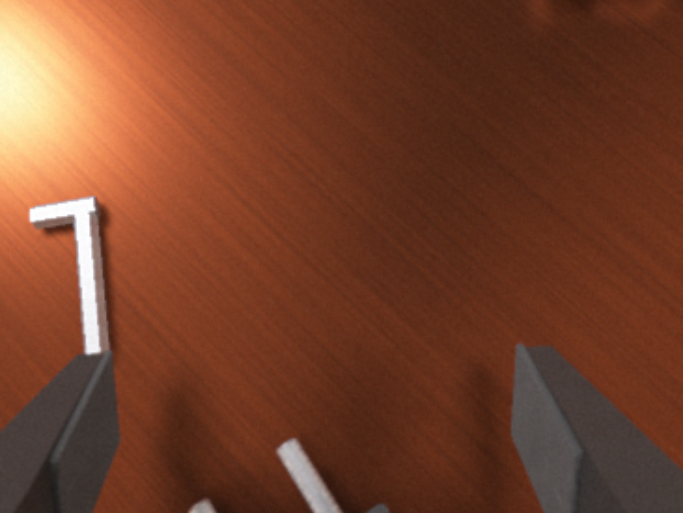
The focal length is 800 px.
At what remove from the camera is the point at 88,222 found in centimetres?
16.5

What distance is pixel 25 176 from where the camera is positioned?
0.172 metres

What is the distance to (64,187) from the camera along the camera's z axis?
0.171 meters

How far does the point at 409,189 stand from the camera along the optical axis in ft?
0.555

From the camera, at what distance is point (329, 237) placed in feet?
0.550

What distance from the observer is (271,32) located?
0.580 ft

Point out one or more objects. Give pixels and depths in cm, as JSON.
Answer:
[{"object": "hex key", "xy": [84, 263], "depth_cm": 16.3}]

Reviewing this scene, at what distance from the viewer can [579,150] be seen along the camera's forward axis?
17.0 centimetres
